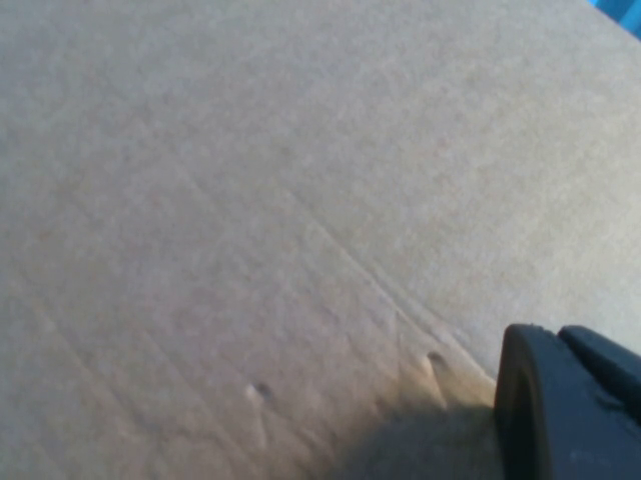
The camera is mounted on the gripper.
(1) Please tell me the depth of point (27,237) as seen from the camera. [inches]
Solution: 5.3 inches.
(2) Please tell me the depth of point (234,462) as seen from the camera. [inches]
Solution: 4.7 inches.
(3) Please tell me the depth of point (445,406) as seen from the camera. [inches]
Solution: 5.3 inches.
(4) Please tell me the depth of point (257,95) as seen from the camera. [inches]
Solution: 6.8 inches.
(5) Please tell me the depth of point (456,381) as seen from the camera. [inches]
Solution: 5.5 inches.
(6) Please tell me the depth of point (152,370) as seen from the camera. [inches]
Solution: 4.9 inches.
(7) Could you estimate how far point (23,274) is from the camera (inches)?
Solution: 5.1 inches.
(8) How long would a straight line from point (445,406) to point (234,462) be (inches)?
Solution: 1.9 inches.
